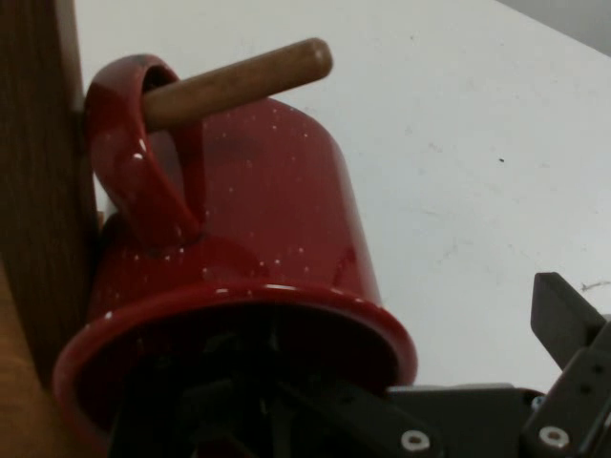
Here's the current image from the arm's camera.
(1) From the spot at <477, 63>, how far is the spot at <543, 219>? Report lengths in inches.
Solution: About 6.2 inches.
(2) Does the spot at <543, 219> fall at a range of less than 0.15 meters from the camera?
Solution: No.
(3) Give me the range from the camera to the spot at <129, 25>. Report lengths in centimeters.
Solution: About 37.2 centimeters.
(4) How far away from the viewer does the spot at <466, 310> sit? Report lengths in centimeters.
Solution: About 27.8 centimeters.
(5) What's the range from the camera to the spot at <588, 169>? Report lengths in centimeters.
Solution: About 37.5 centimeters.
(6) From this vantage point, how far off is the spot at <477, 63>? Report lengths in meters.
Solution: About 0.437 meters.
